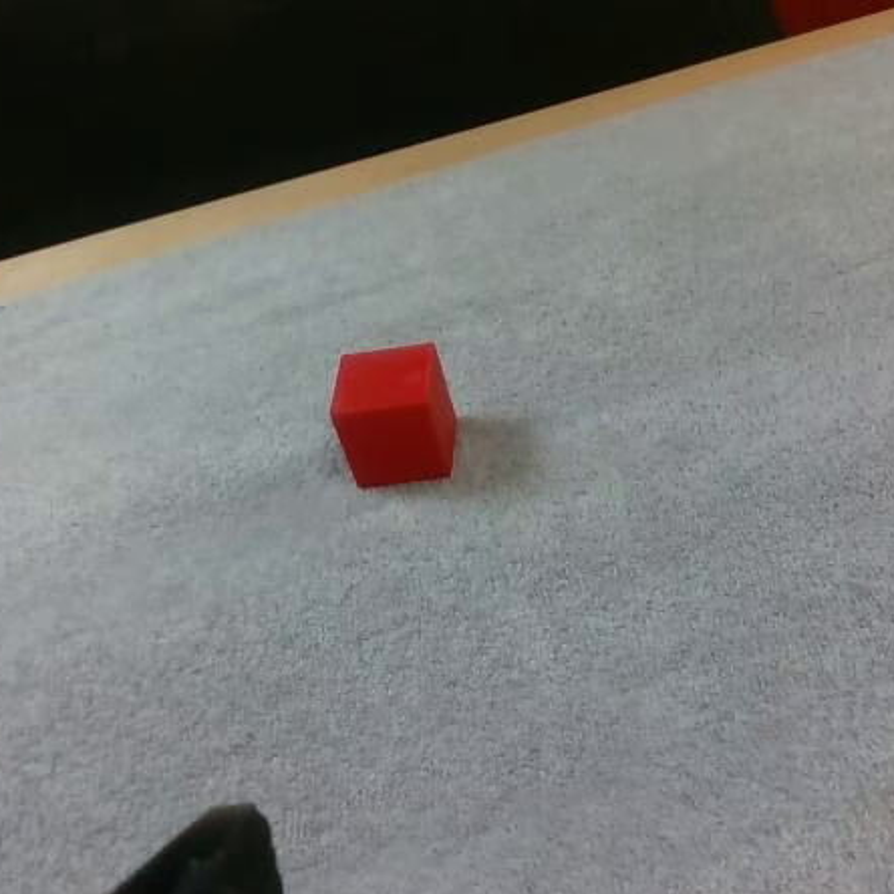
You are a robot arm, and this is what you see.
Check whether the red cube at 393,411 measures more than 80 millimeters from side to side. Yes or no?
No.
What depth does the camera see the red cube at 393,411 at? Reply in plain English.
In camera coordinates, the red cube at 393,411 has a depth of 0.456 meters.
